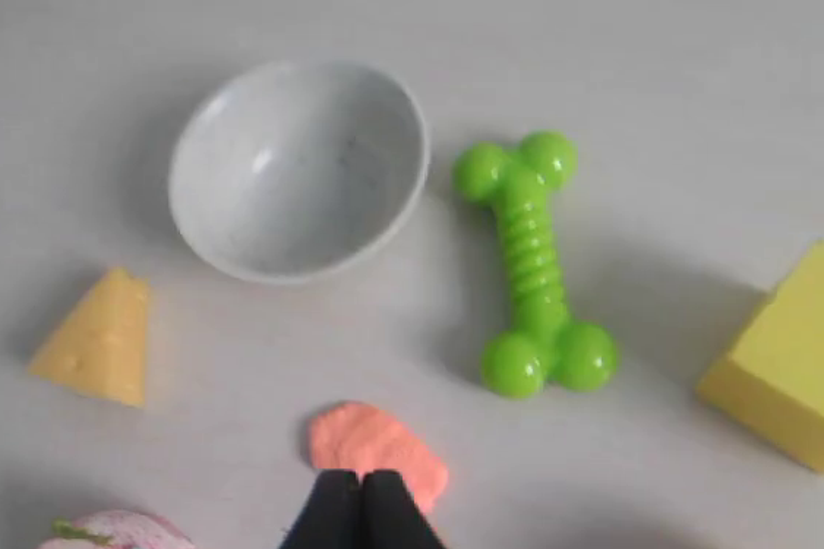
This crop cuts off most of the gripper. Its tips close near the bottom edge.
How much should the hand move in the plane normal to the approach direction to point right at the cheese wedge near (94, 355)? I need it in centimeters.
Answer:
To line the gripper up with the cheese wedge near (94, 355) in its own frame, it should move 12.4 cm left and 6.3 cm down.
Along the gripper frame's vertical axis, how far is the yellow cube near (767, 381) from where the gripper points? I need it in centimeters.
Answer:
The gripper's vertical error to the yellow cube near (767, 381), expressed in its own frame, is 3.7 cm down.
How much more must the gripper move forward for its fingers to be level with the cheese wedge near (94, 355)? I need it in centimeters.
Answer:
Roughly 22.4 cm.
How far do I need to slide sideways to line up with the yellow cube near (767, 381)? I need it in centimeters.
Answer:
14.8 cm right to line up with the yellow cube near (767, 381).
